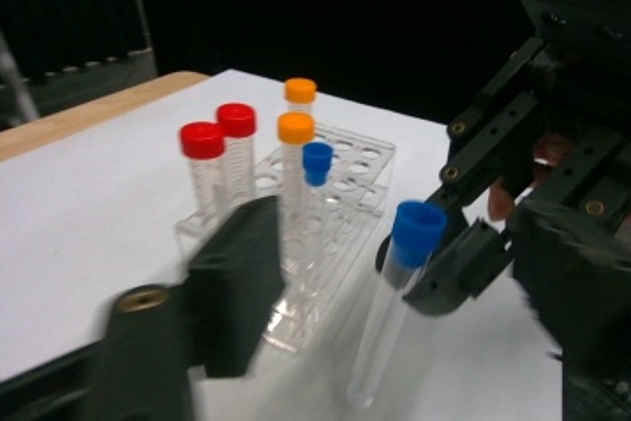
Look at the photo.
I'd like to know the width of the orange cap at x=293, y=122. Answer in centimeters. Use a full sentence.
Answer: The orange cap at x=293, y=122 has a width of 1.8 cm.
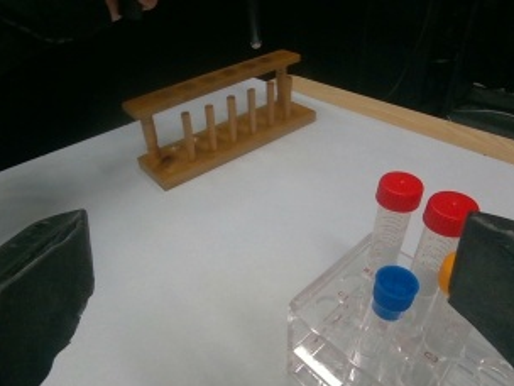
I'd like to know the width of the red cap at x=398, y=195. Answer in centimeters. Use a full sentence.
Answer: The red cap at x=398, y=195 has a width of 1.8 cm.
